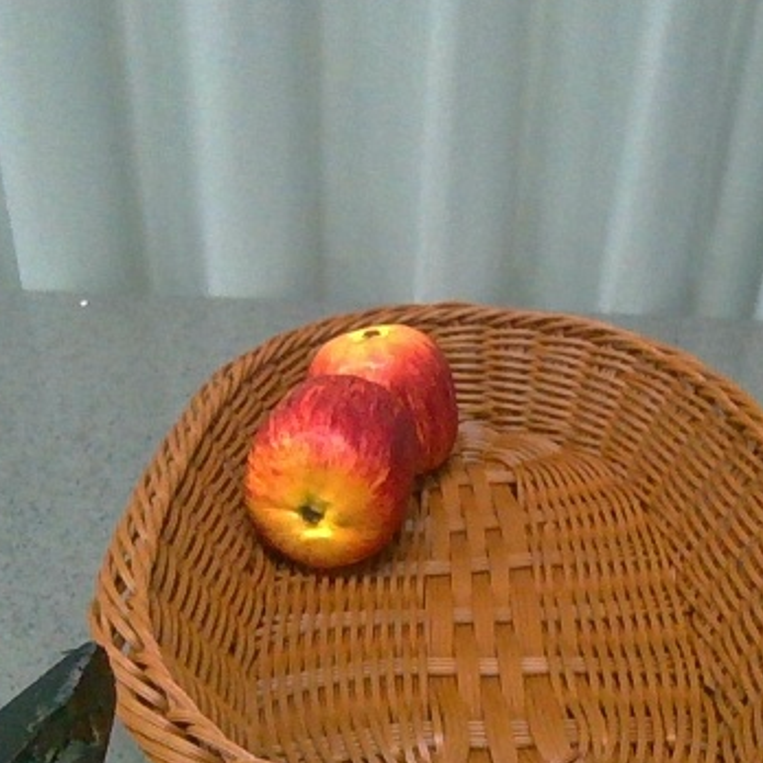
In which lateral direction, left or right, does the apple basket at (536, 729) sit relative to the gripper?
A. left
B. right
B
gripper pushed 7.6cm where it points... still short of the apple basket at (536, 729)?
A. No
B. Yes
B
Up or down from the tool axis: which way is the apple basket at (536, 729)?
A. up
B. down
B
